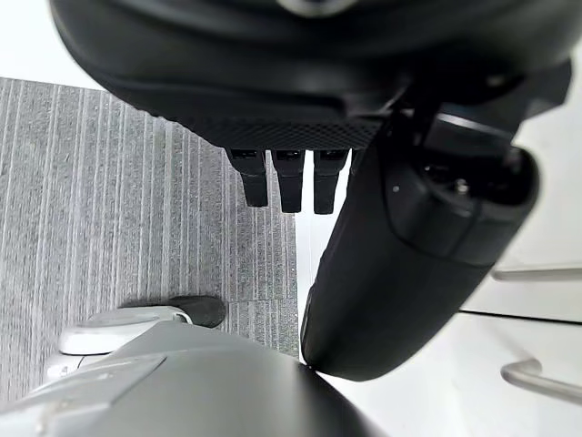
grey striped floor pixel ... (110, 200)
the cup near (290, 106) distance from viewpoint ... Not in the image.
